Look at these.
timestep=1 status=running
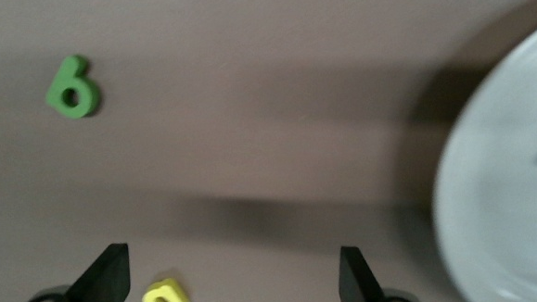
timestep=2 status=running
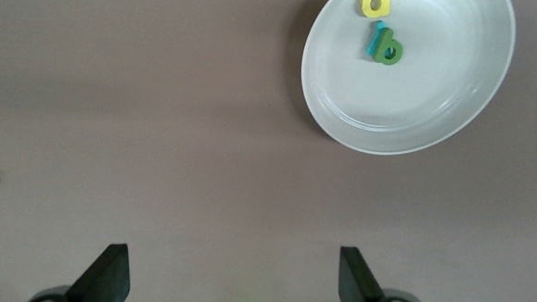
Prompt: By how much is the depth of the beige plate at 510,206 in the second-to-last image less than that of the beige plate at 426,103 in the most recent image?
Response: 18.7 cm.

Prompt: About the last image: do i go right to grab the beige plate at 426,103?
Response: Yes.

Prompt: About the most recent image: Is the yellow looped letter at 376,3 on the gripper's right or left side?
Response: Right.

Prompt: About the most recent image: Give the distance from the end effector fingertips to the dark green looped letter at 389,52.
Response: ~26.1 cm.

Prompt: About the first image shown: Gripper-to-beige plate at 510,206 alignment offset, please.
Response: 14.5 cm to the right, 1.2 cm up.

